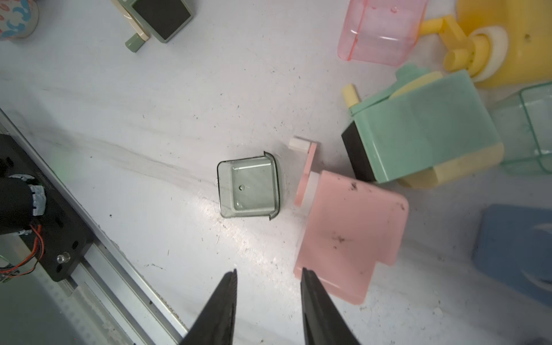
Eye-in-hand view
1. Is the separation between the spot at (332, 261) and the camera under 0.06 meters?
nope
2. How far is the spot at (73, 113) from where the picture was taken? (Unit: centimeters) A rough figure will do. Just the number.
24
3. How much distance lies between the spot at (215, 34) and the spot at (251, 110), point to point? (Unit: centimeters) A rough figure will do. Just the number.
9
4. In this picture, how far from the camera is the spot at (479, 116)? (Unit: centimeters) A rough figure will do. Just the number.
12
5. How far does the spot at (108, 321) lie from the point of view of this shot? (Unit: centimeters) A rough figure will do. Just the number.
22
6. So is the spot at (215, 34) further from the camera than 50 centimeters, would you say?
nope
